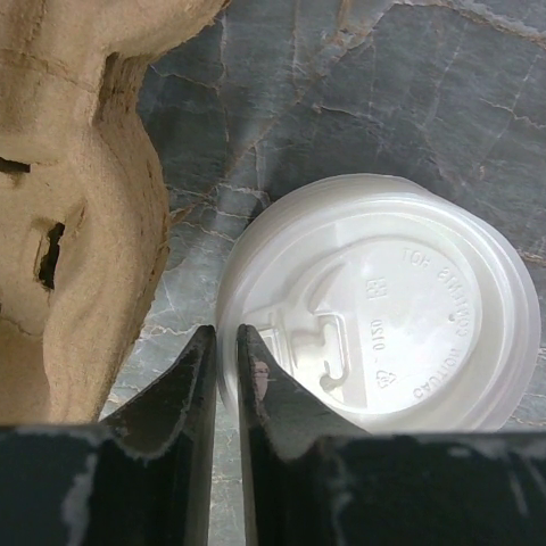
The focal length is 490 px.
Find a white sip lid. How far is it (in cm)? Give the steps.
Location: (379, 287)
Edge pixels: (222, 280), (540, 327)
Apparent size = √((540 − 222)² + (327 − 280)²) = 321 px
Actual size ≈ 9.5 cm
Depth = focal length × actual size ÷ apparent size = 490 × 9.5 ÷ 321 = 14.5 cm
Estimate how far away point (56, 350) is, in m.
0.11
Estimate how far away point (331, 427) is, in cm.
7.6
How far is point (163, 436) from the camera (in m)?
0.07
